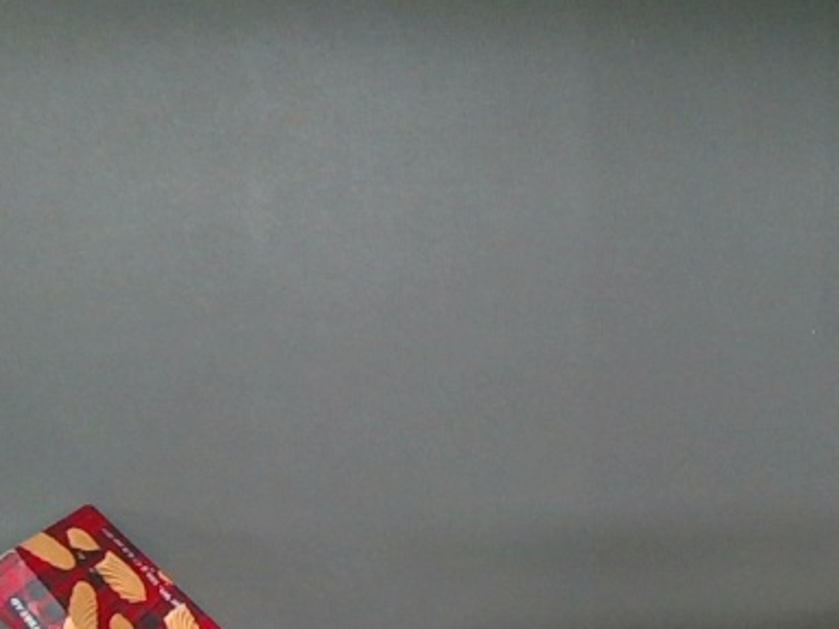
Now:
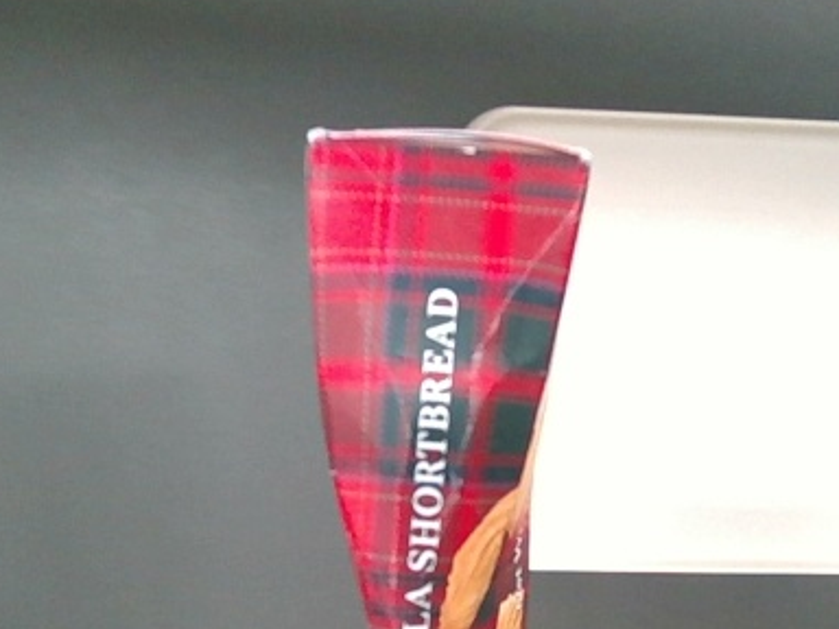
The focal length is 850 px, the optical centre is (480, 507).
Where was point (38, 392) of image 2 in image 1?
[485, 236]
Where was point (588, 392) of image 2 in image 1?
out of view
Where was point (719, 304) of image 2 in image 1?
out of view
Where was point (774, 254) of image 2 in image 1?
out of view
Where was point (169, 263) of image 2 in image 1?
[607, 106]
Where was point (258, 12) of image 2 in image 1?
out of view
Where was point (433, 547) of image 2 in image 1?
out of view
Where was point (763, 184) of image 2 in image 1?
out of view
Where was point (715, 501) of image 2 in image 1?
out of view
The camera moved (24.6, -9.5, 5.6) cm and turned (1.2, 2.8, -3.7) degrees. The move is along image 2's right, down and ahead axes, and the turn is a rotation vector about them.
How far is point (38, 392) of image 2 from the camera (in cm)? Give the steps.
Match in image 1: (485, 236)
Lens distortion: small
Corrected for the turn = (485, 236) rotated by (-1.2, -2.8, 3.7) degrees = (460, 255)
Parallax in x = 460 - 38 = 422 px
Pixels from centre = 460 - 480 = -20 px
Depth = (focal length · move right - pixels from centre · move ahead) / parallax = (850 · 24.6 - (-20) · 5.6) / 422 = (20910 - (-112)) / 422 = 21022 / 422 = 49.8 cm
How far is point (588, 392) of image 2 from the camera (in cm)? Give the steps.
Match in image 1: out of view, so can't triangulate
Depth ≈ 50.2 cm
